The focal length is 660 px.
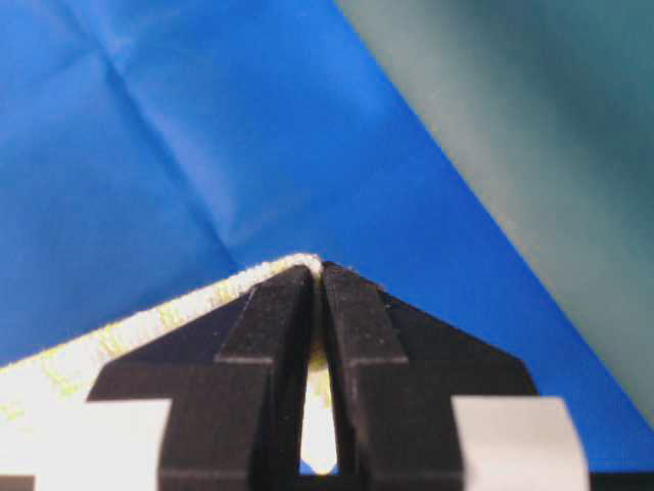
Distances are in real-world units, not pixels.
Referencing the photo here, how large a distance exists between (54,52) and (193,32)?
0.078m

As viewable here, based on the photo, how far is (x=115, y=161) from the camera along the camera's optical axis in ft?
1.119

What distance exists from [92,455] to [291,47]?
31.5 centimetres

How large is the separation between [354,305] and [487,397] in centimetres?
4.0

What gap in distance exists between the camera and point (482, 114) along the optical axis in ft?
1.064

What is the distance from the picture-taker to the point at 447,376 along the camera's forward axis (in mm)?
82

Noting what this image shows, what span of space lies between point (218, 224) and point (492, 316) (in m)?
0.137

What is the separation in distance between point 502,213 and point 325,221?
3.33 inches

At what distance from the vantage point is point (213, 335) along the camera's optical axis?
3.83 inches

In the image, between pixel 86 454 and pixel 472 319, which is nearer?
pixel 86 454

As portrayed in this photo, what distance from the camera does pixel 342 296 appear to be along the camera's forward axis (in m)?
0.121

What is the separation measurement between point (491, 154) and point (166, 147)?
16.3 cm

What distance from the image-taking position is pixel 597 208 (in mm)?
304

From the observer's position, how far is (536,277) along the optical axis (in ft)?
0.998

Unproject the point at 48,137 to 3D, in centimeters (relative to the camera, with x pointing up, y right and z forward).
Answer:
(6.2, -14.4, 34.9)

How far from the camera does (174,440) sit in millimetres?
70

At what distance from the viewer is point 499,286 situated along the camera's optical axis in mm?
303

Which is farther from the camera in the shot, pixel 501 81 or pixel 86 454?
pixel 501 81

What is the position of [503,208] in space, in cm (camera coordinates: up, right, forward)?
(2.2, 8.6, 31.7)

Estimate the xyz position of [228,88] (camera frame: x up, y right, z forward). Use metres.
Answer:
(0.087, -0.050, 0.348)
